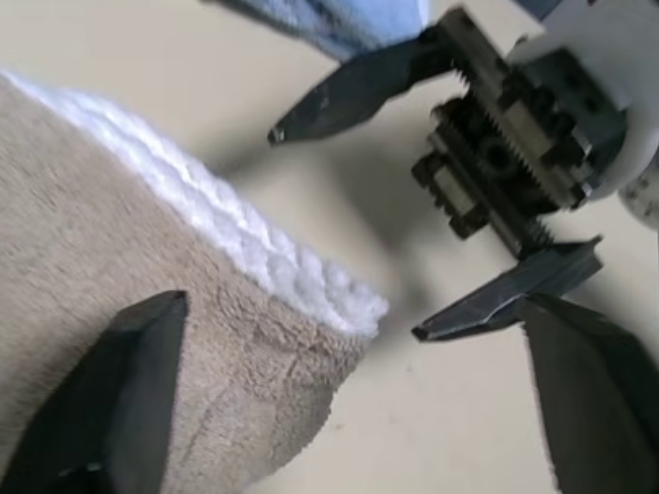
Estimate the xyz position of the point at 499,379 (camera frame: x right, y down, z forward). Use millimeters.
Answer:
(76, 59, 293)

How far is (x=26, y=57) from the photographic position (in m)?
0.240

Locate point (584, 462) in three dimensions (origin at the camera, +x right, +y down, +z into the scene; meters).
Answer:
(0.039, 0.033, 0.101)

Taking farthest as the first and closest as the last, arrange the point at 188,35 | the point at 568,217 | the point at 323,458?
the point at 568,217
the point at 188,35
the point at 323,458

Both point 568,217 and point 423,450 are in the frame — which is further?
point 568,217

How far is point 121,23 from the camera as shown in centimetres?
28.2

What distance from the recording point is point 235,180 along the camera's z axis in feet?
0.877

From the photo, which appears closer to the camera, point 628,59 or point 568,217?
point 628,59

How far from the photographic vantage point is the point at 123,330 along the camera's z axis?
0.105m

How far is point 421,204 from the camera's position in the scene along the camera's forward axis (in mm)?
335

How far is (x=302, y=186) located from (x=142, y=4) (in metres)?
0.117

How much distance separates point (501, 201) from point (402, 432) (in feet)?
0.315

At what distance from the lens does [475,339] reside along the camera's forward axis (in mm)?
298

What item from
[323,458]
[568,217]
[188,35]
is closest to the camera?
[323,458]

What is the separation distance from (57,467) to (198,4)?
0.291m

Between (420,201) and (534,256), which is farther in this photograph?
(420,201)

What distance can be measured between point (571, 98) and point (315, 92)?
9.1 centimetres

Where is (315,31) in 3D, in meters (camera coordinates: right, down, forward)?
(-0.008, -0.121, 0.362)

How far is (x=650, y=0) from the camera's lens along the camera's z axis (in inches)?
8.37

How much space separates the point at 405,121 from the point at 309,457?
0.714 ft

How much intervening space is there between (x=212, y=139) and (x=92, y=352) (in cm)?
18.5

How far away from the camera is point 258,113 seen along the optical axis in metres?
0.302

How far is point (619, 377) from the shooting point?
9.6 cm
